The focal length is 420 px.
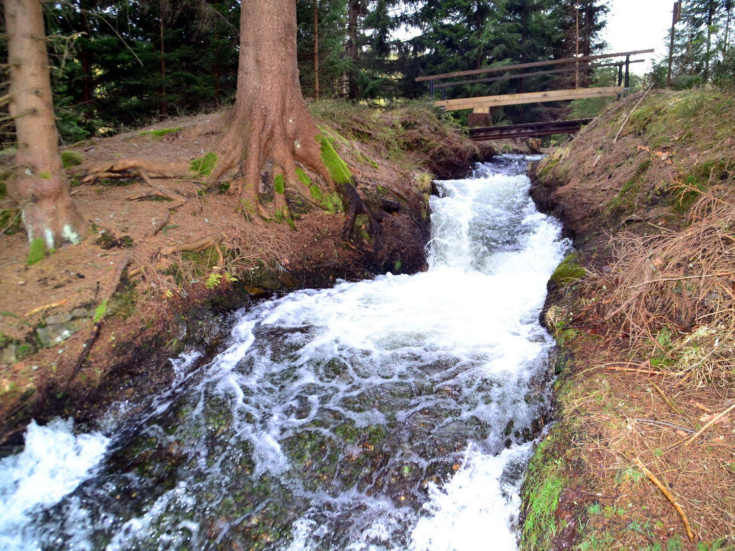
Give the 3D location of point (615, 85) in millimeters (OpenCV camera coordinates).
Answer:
(8830, -6751, 14500)

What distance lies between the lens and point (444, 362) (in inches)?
193

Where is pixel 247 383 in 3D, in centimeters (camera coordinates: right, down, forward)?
(-132, 120, 468)

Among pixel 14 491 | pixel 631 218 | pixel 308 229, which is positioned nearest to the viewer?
pixel 14 491

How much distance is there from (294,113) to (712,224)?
6383 mm

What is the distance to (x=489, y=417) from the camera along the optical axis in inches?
158

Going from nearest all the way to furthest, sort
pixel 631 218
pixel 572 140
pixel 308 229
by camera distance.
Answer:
pixel 631 218, pixel 308 229, pixel 572 140

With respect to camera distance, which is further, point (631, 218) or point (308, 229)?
point (308, 229)

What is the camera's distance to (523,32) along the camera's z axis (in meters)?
24.5

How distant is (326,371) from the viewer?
15.9ft

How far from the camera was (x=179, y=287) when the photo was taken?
5.38 metres

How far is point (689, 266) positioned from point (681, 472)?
7.03 feet

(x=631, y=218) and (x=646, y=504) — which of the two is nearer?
(x=646, y=504)

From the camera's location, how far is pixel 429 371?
15.6 feet

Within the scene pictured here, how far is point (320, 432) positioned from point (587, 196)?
6801 mm

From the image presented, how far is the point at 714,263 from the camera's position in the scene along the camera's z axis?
366 cm

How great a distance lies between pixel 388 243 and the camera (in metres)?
7.94

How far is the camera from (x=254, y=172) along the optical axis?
716 cm

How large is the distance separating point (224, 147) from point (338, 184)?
6.76ft

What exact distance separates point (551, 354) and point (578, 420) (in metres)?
1.50

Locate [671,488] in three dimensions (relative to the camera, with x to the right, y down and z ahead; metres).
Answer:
(1.89, 1.33, 2.52)

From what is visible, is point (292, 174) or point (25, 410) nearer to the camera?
point (25, 410)

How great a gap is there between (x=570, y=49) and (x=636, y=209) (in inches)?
868
